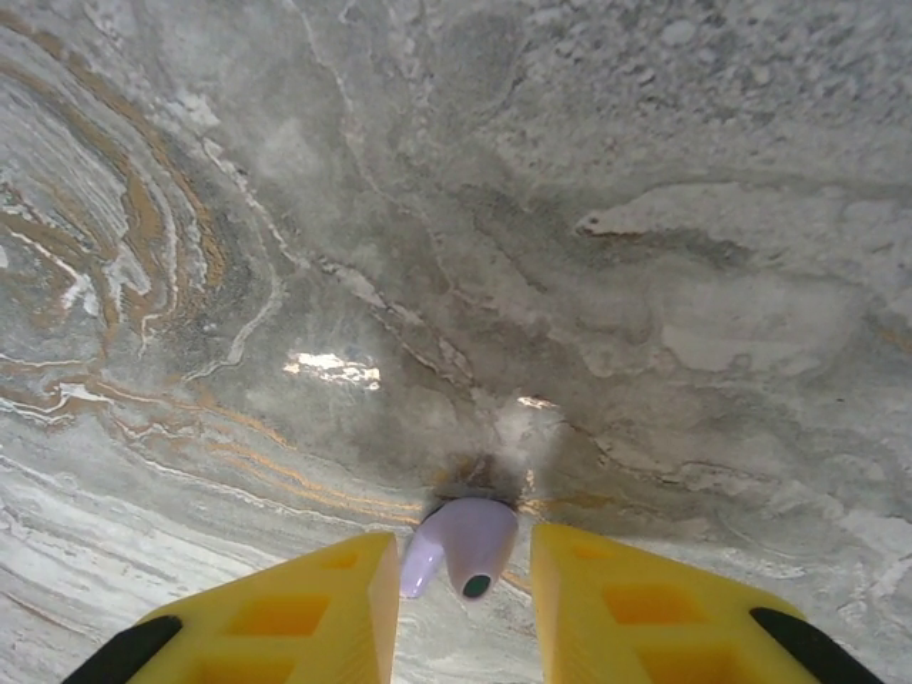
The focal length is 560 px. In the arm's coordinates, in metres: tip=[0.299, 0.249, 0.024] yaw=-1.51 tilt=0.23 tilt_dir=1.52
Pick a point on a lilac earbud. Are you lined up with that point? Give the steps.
Lilac earbud: pixel (470, 533)
Going straight down, the gripper lands at: (464, 552)
Error right in the image ~ 0.001 m
Error up in the image ~ 0.004 m
Image right, in the arm's axes = (cos(yaw), sin(yaw)) = (cos(-1.51), sin(-1.51)) = (0.061, -0.998)
Image up, in the arm's axes = (-sin(yaw), cos(yaw)) = (0.998, 0.061)
Move = error right * image right + error up * image up = 0.001 * (0.061, -0.998) + 0.004 * (0.998, 0.061) = (0.004, -0.001) m
Target = tip + move = (0.299, 0.249) + (0.004, -0.001) = (0.303, 0.248) m
Distance to move = sqrt(0.004**2 + (-0.001)**2) = 0.004 m
Lined up (within 0.02 m)? 0.004 < 0.02, so yes
